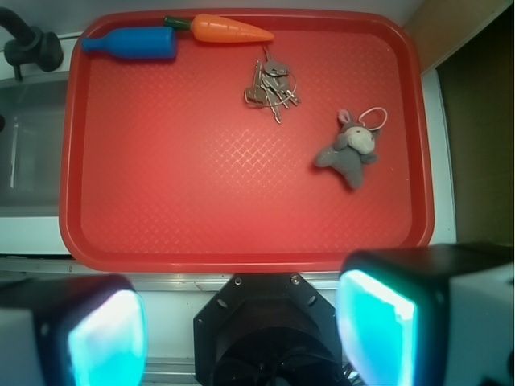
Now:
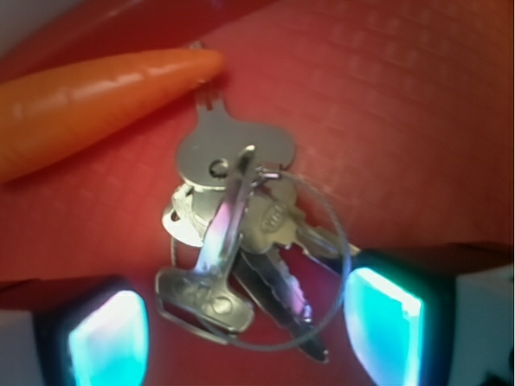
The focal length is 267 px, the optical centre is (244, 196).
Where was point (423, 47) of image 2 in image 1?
[321, 53]
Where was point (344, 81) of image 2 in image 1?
[299, 54]
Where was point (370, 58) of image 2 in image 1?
[307, 51]
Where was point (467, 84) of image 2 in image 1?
[328, 65]
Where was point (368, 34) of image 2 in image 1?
[309, 46]
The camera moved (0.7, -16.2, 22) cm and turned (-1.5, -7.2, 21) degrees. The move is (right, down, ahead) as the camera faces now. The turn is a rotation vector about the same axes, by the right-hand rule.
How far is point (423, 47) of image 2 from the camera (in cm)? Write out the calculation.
Same point in image 1: (321, 53)
Lens distortion: too large to triangulate
Depth ≈ 7.2 cm
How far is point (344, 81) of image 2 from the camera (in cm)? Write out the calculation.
Same point in image 1: (299, 54)
Lens distortion: small
Without the rotation = (299, 54) rotated by (1.5, 7.2, -21) degrees = (277, 25)
Disparity in x = 277 − 344 = -67 px
Pixels from centre = 277 − 244 = 33 px
Depth = (focal length × move right − pixels from centre × move ahead) ÷ disparity = (267 × 0.7 − 33 × 22) ÷ (-67) = (186.9 − 726) ÷ (-67) = -539.1 ÷ (-67) = 8.0 cm
